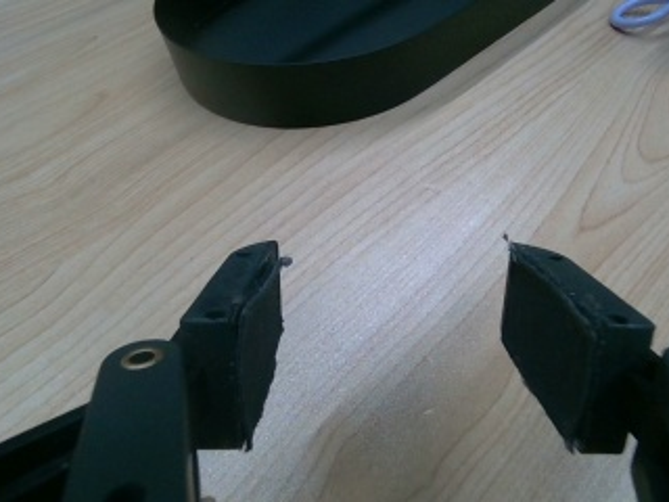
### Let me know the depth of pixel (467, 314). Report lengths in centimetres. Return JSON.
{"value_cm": 14.0}

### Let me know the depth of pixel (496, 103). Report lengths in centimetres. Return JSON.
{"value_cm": 19.8}

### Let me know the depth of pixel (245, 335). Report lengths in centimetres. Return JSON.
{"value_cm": 7.5}

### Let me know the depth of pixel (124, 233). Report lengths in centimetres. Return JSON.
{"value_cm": 17.7}

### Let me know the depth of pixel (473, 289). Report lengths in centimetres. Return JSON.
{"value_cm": 14.5}

